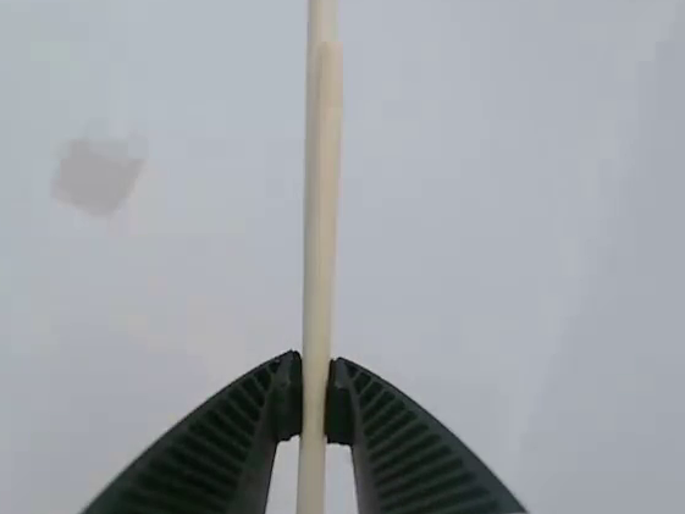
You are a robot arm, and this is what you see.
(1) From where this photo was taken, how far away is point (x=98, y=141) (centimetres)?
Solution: about 44.9 centimetres
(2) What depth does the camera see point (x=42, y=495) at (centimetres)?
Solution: about 46.5 centimetres
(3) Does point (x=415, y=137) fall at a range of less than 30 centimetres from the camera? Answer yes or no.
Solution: no
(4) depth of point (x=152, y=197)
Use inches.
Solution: about 18.3 inches
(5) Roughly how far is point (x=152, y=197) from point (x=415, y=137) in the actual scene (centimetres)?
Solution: about 24.6 centimetres
